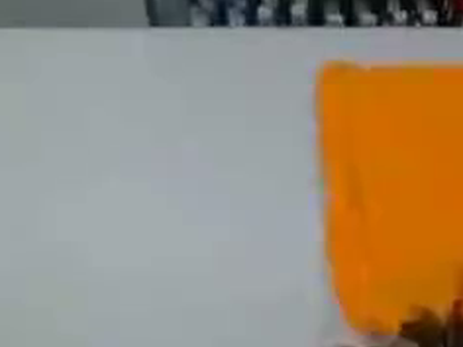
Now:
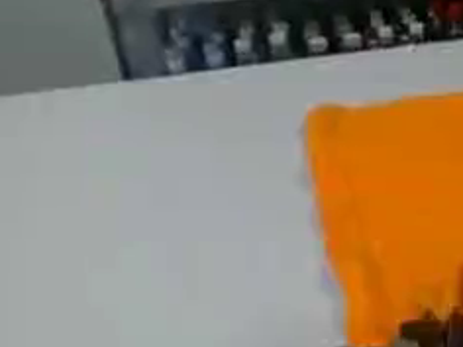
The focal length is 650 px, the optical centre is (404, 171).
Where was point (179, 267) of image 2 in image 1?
[202, 178]
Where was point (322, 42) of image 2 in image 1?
[339, 19]
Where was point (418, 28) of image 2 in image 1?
[432, 16]
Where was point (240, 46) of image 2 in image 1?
[262, 12]
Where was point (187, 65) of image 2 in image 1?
[210, 24]
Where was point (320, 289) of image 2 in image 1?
[316, 206]
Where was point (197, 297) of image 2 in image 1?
[215, 201]
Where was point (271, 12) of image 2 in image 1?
out of view
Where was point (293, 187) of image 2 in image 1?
[302, 129]
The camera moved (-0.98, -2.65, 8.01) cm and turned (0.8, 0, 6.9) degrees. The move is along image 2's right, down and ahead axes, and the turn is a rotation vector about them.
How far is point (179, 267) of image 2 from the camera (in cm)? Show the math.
Match in image 1: (202, 178)
Lens distortion: small
Corrected for the turn = (202, 178) rotated by (-0.8, 0, -6.9) degrees = (205, 211)
Shift in y = 211 - 267 = -56 px
Pixels from centre = 211 - 171 = 40 px
Depth = (focal length * move down - pixels from centre * move ahead) / shift = (650 * (-2.65) - 40 * 8.01) / (-56) = (-1722.5 - 320.4) / (-56) = -2042.9 / (-56) = 36.5 cm
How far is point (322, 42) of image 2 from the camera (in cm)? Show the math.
Match in image 1: (339, 19)
Lens distortion: small
Corrected for the turn = (339, 19) rotated by (-0.8, 0, -6.9) degrees = (322, 37)
Shift in y = 37 - 42 = -5 px, too small to triangulate
Estimated depth: about 139.5 cm
